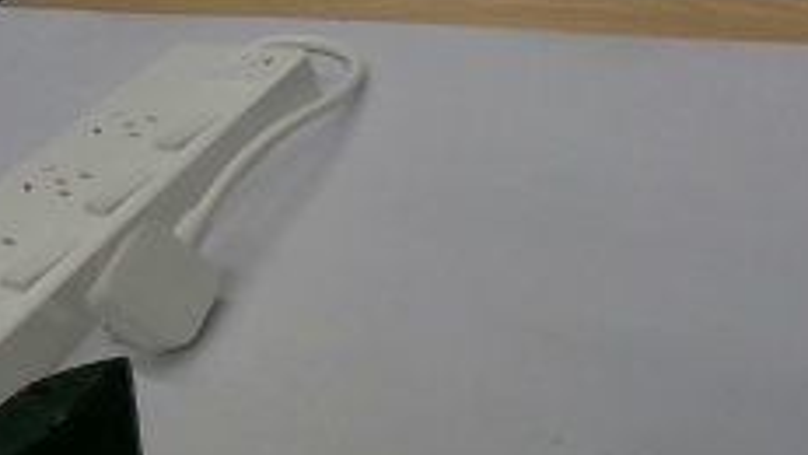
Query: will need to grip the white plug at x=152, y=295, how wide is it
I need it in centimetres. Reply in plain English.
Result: Around 3.5 centimetres across.
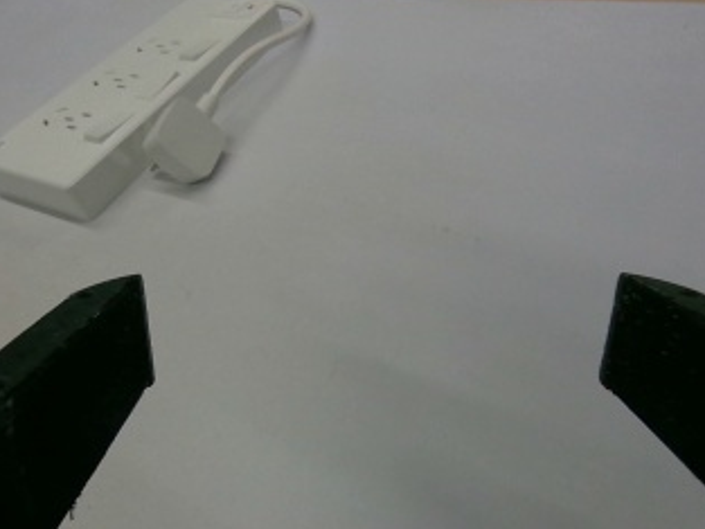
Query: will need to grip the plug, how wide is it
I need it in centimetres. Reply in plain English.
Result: Around 3.6 centimetres across.
